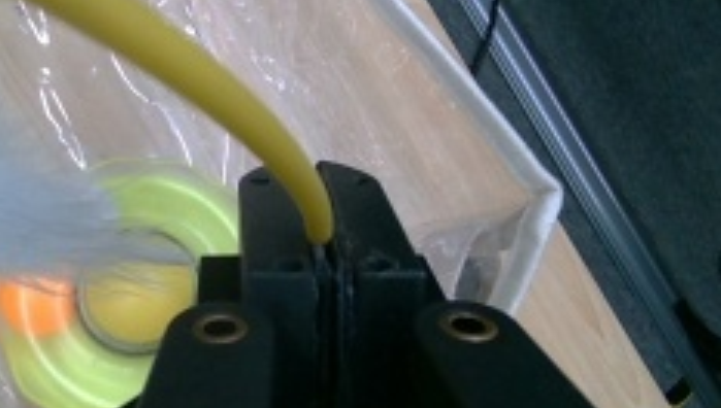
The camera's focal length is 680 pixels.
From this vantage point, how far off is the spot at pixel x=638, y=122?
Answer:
Somewhere near 143.4 centimeters.
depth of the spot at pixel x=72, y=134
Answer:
35.1 centimeters or so.
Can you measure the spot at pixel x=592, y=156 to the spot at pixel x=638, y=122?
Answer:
Roughly 14.3 centimeters.
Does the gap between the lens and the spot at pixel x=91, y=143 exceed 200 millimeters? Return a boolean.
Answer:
True
